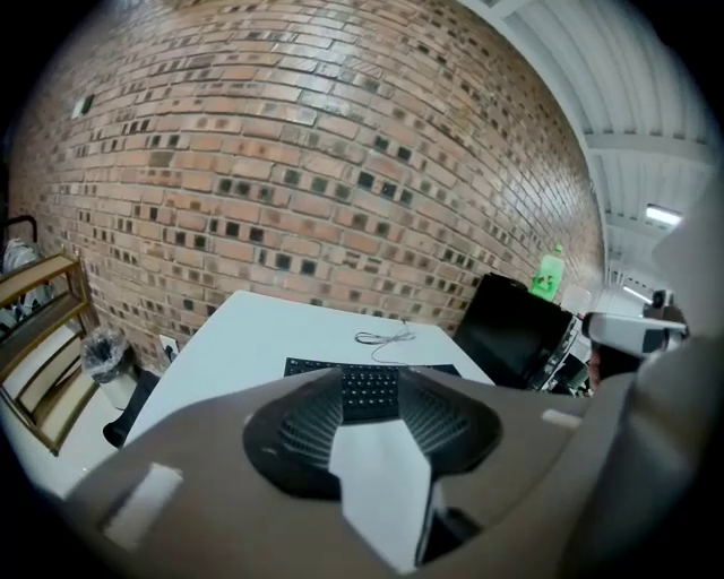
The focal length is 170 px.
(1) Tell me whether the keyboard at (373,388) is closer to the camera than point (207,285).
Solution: yes
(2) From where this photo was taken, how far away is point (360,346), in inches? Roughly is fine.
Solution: I'd estimate 17 inches.
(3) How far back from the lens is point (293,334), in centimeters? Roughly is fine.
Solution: 39 centimeters, roughly.
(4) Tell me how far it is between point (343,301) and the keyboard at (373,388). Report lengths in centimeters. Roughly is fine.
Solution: Roughly 33 centimeters in a straight line.
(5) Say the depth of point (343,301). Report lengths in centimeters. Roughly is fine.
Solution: Close to 57 centimeters.
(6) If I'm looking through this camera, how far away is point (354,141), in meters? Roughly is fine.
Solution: 0.39 meters or so.
